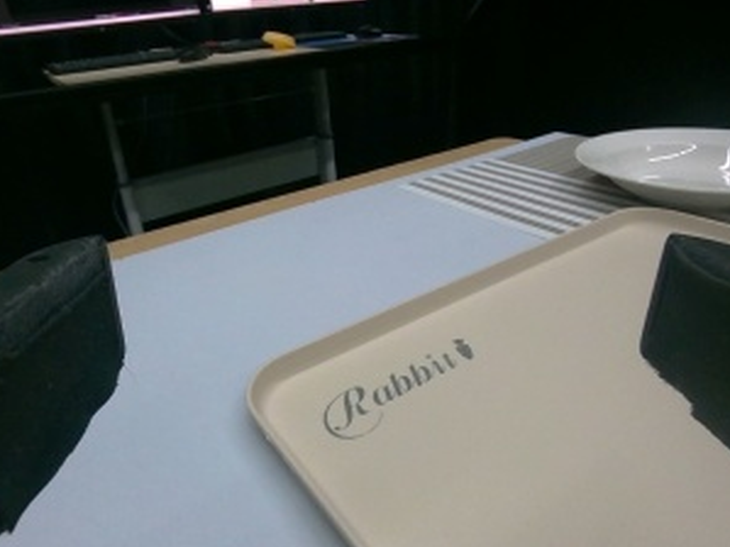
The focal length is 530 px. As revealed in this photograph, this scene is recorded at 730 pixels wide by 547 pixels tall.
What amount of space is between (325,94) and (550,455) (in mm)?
1733

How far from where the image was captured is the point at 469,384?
284 millimetres

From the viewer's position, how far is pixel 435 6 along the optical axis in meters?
2.042

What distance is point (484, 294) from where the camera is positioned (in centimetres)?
36.6

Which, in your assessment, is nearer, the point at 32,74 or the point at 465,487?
the point at 465,487

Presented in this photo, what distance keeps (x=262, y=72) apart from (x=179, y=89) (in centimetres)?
21.5

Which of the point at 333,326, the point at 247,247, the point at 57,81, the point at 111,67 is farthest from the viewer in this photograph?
the point at 111,67

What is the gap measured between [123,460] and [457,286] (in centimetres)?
22.5

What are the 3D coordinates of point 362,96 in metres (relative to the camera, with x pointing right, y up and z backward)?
(-0.012, 0.693, -2.075)

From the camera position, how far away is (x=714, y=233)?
1.380 feet

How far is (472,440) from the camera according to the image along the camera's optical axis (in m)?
0.249

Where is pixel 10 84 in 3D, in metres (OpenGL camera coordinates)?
(-0.945, 0.505, -1.367)

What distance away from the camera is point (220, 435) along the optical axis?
26.5 centimetres

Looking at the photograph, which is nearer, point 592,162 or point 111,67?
point 592,162

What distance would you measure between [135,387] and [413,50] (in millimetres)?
1431

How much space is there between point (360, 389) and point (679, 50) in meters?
0.756

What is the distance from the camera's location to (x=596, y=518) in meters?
0.209

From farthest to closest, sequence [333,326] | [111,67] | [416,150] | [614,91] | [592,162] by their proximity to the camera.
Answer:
1. [416,150]
2. [111,67]
3. [614,91]
4. [592,162]
5. [333,326]

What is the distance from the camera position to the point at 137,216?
169.8 centimetres

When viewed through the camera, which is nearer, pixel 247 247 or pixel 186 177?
pixel 247 247

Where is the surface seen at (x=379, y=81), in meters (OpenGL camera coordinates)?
(0.055, 0.755, -2.089)

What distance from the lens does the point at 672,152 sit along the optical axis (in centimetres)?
56.4

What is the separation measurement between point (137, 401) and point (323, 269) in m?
0.178
